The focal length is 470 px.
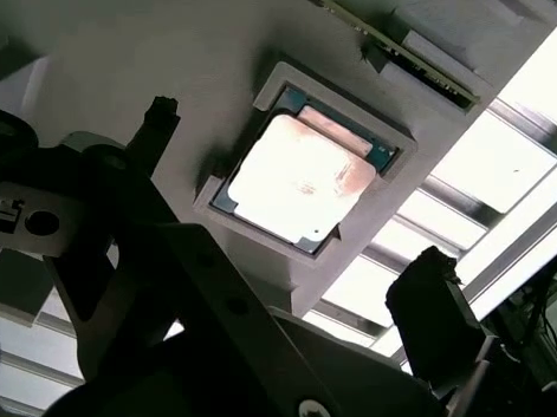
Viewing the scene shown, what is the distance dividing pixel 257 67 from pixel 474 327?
10.7 cm

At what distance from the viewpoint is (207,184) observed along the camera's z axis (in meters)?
0.172

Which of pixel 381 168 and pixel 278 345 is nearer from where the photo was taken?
pixel 278 345

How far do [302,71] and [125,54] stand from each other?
61 millimetres

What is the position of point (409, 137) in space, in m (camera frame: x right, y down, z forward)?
(0.046, -0.025, 0.165)

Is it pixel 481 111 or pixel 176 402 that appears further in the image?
pixel 481 111

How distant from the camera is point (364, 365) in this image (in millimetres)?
91

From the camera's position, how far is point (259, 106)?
0.516ft

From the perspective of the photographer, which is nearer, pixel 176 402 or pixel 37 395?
pixel 176 402

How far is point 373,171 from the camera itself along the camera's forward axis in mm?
168

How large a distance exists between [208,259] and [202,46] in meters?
0.098

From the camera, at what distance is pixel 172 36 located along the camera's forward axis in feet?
0.514

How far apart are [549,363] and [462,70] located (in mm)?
1077

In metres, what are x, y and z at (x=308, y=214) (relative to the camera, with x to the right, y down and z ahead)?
(0.011, 0.002, 0.176)

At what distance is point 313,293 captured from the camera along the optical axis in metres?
0.218

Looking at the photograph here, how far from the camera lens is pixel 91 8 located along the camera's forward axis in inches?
5.99

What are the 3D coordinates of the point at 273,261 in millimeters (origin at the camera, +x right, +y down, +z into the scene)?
(-2, 24, 207)

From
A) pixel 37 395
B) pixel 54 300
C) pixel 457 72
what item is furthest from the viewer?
pixel 37 395

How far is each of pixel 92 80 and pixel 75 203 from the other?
3.31 inches

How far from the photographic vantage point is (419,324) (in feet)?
0.440

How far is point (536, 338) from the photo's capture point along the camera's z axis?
1059mm

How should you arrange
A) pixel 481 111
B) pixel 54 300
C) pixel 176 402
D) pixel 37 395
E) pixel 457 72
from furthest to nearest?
1. pixel 37 395
2. pixel 54 300
3. pixel 481 111
4. pixel 457 72
5. pixel 176 402

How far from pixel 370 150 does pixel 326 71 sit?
0.031 meters
